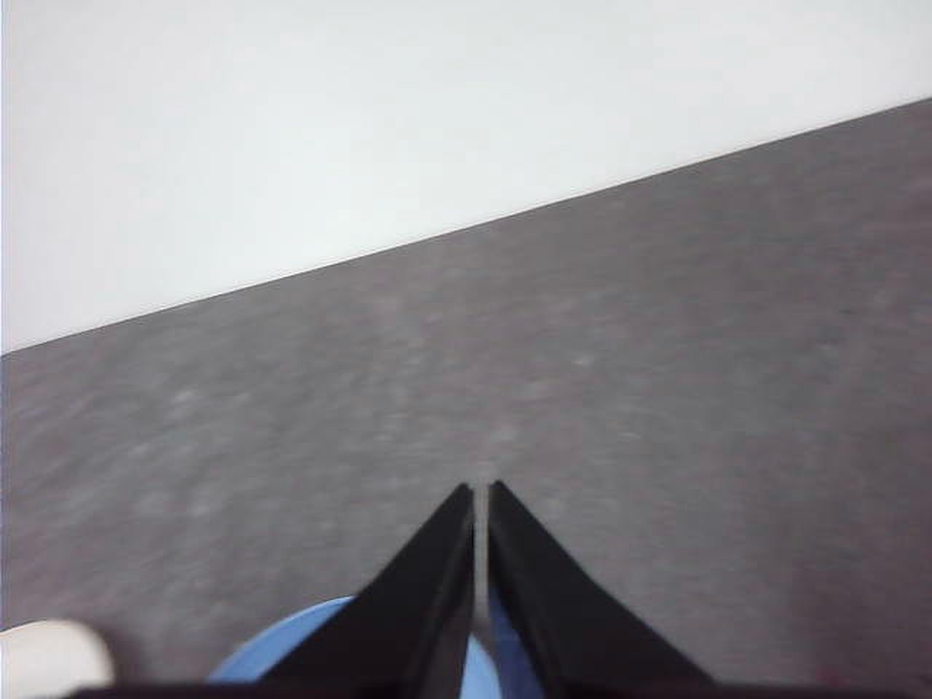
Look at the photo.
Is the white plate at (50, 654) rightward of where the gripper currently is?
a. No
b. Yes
a
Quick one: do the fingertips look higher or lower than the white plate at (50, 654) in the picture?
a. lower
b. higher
b
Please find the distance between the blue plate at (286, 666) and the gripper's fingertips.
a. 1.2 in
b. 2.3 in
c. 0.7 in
b
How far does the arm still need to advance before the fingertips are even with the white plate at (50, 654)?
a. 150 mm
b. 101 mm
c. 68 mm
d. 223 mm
d
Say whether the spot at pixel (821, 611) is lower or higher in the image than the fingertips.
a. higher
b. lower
b
